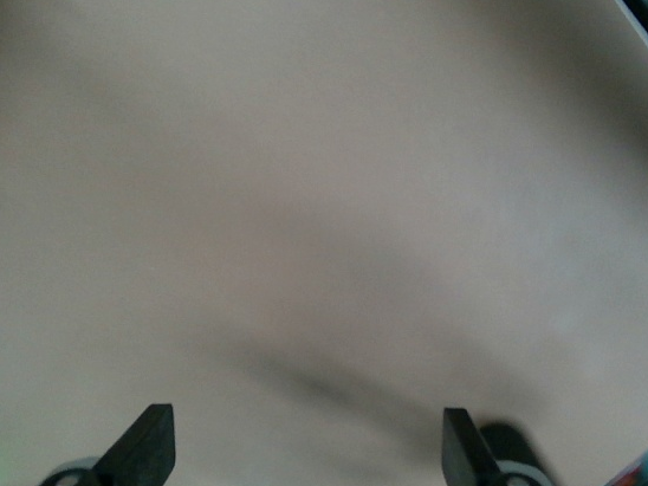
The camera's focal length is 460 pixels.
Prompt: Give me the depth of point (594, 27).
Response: Estimated at 45.5 cm.

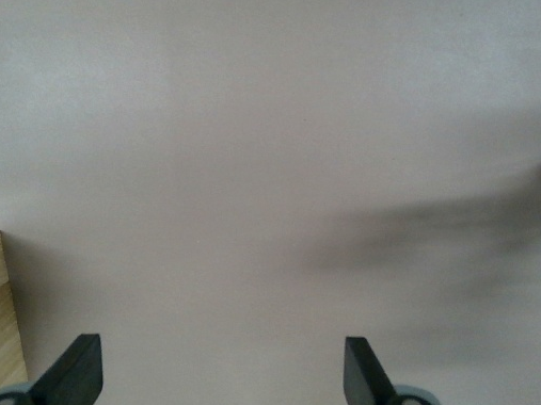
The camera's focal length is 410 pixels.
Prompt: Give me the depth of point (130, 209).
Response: Estimated at 56.2 cm.

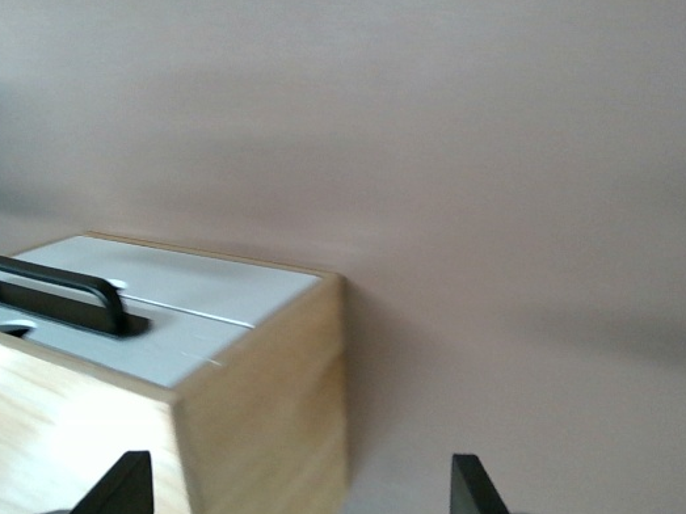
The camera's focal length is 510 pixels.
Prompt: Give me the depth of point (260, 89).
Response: Estimated at 42.1 cm.

